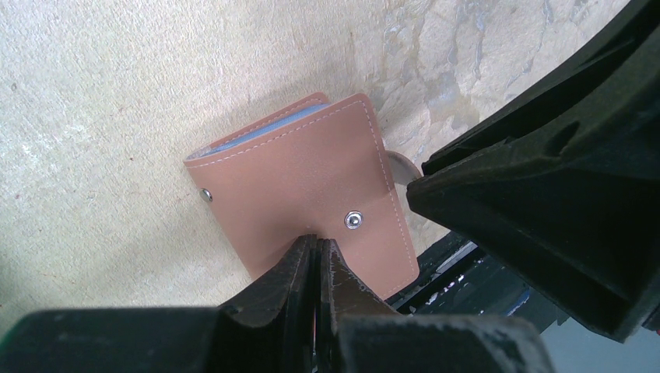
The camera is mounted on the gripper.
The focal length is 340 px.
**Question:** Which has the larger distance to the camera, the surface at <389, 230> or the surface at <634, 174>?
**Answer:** The surface at <389, 230>.

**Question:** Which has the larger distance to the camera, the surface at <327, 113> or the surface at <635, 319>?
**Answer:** The surface at <327, 113>.

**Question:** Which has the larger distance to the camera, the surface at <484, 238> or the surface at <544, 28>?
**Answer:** The surface at <544, 28>.

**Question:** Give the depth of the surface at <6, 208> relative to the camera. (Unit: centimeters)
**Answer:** 12.4 centimeters.

